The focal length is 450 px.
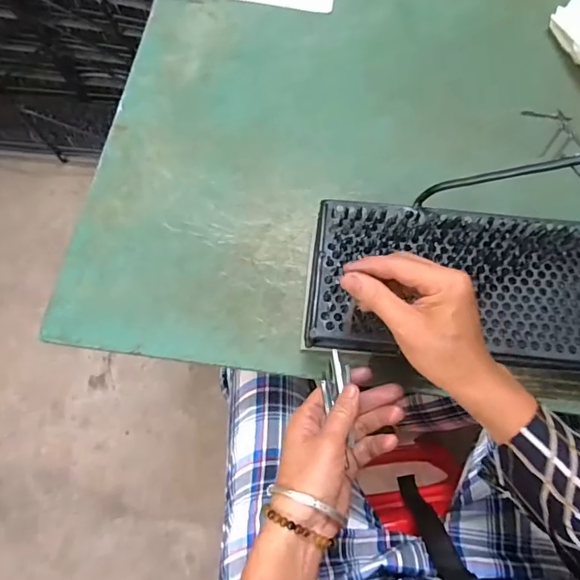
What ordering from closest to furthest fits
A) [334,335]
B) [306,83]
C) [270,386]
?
1. [334,335]
2. [270,386]
3. [306,83]

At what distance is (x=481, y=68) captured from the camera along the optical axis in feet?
1.89

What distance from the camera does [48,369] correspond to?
1.09m

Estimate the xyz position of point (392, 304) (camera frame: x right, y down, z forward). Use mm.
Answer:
(75, 10, 322)

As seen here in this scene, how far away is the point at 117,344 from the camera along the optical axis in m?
0.47

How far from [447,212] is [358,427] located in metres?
0.23

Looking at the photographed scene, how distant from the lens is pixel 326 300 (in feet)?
1.37

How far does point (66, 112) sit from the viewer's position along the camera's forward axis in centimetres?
124.8

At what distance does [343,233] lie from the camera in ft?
1.43

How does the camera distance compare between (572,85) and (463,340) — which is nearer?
(463,340)

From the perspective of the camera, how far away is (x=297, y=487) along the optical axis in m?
0.32

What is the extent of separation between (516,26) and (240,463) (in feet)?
2.18

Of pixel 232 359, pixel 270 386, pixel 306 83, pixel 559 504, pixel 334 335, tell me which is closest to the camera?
pixel 559 504

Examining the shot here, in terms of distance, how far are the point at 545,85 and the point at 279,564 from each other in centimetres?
62.3

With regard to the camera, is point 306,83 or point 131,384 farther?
point 131,384

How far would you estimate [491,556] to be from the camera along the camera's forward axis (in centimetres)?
42.8

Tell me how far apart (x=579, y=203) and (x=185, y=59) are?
0.53 metres

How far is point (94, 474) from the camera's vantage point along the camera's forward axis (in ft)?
3.36

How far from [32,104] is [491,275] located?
49.73 inches

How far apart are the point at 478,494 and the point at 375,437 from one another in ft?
0.69

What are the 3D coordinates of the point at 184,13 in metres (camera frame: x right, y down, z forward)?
(-0.143, -0.379, 0.618)

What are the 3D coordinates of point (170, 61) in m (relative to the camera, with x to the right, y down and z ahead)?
(-0.153, -0.299, 0.591)

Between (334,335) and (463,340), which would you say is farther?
(334,335)
